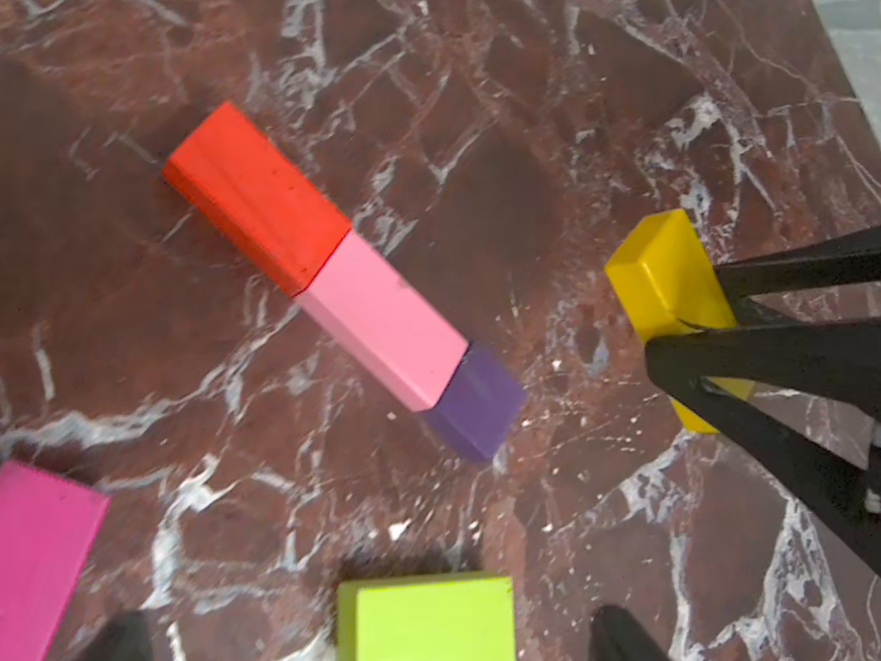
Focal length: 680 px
**Question:** The small purple cube at x=479, y=407 width?
**Answer:** 3.0 cm

**Question:** How far off is the small purple cube at x=479, y=407 from whoever took this picture?
**Answer:** 24.6 cm

